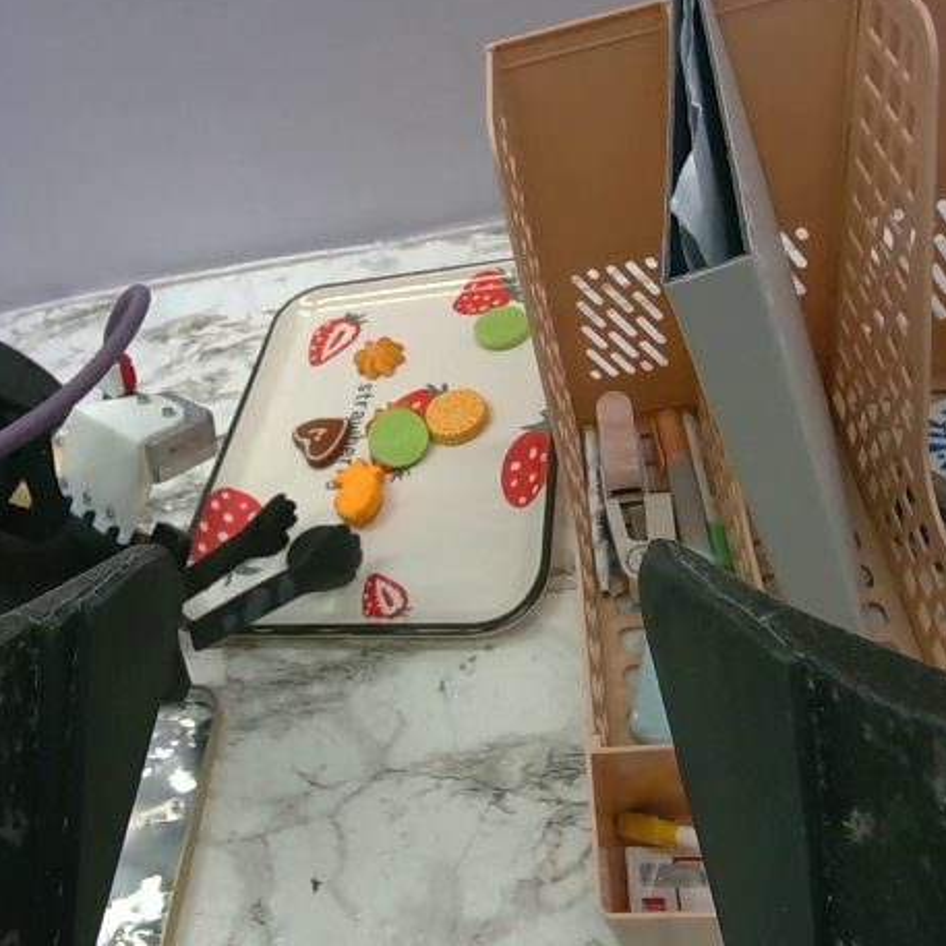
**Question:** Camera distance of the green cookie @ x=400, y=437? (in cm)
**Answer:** 59.6cm

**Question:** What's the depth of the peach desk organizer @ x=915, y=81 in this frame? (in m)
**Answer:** 0.299m

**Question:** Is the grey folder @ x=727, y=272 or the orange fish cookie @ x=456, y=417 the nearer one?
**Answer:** The grey folder

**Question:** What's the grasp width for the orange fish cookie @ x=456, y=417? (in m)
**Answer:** 0.046m

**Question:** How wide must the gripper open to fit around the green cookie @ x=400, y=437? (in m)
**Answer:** 0.044m

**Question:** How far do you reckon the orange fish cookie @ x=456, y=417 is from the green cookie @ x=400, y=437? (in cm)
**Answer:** 4.4cm

